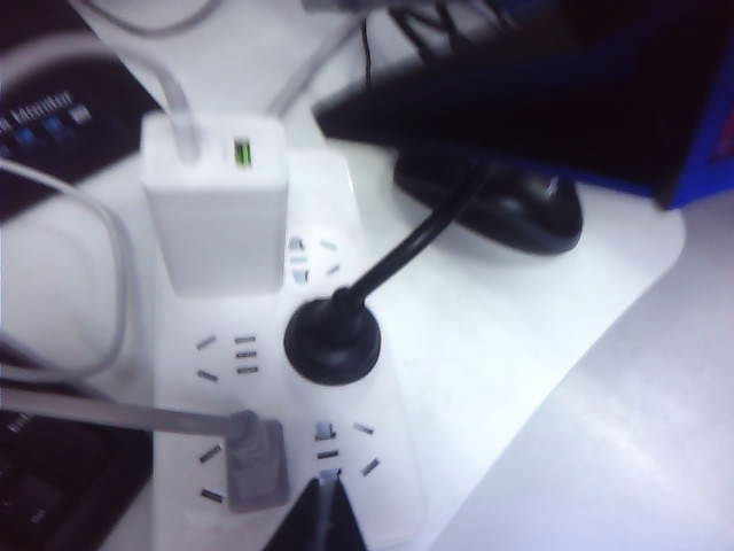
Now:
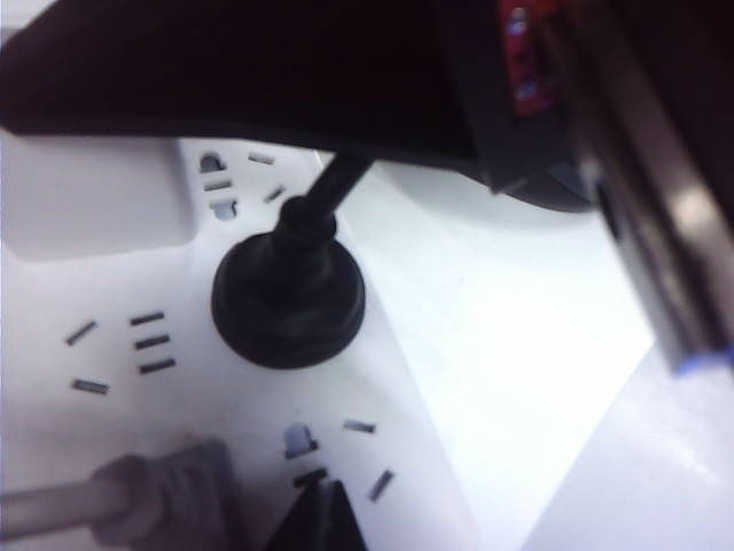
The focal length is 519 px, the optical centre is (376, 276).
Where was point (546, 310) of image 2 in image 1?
[514, 327]
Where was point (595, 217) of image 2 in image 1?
[552, 267]
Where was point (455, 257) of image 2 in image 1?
[456, 290]
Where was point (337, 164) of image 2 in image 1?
moved
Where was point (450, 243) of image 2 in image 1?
[452, 281]
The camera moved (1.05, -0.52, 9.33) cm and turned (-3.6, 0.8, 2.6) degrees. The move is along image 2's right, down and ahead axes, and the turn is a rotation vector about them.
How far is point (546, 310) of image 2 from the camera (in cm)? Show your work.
In image 1: (514, 327)
Lens distortion: small
Corrected for the turn = (514, 327) rotated by (3.6, -0.8, -2.6) degrees = (507, 288)
Disparity in x = 507 - 546 = -39 px
Pixels from centre = 507 - 376 = 131 px
Depth = (focal length · move right - pixels from centre · move ahead) / disparity = (519 · 1.05 - 131 · 9.33) / (-39) = (544.95 - 1222.23) / (-39) = -677.28 / (-39) = 17.4 cm
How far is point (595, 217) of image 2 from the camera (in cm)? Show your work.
In image 1: (552, 267)
Lens distortion: small
Corrected for the turn = (552, 267) rotated by (3.6, -0.8, -2.6) degrees = (543, 227)
Disparity in x = 543 - 595 = -52 px
Pixels from centre = 543 - 376 = 167 px
Depth = (focal length · move right - pixels from centre · move ahead) / disparity = (519 · 1.05 - 167 · 9.33) / (-52) = (544.95 - 1558.11) / (-52) = -1013.16 / (-52) = 19.5 cm
